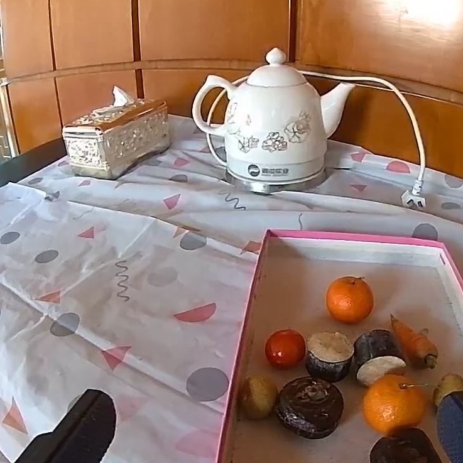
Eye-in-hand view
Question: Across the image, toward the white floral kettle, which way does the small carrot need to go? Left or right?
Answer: left

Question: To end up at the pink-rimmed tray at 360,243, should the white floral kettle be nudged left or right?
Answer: right

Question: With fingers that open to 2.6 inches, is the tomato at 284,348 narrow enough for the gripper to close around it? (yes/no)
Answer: yes

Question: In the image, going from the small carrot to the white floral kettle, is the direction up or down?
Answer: up

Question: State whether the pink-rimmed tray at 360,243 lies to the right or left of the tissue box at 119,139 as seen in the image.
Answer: right

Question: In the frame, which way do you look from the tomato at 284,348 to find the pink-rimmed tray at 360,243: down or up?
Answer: up

